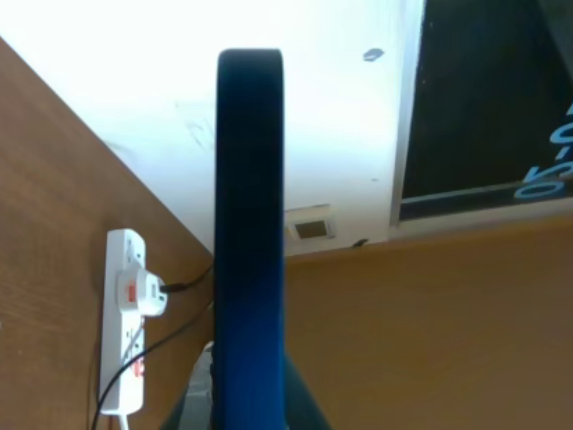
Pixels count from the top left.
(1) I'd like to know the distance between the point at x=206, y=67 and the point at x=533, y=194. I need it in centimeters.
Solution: 73.1 cm
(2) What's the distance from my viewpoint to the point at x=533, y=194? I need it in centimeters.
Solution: 91.6 cm
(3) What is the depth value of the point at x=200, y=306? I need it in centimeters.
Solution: 81.1 cm
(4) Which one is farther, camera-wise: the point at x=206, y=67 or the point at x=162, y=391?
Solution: the point at x=162, y=391
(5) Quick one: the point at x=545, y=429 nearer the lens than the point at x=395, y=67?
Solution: no
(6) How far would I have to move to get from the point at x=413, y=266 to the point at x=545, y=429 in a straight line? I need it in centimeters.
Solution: 33.6 cm
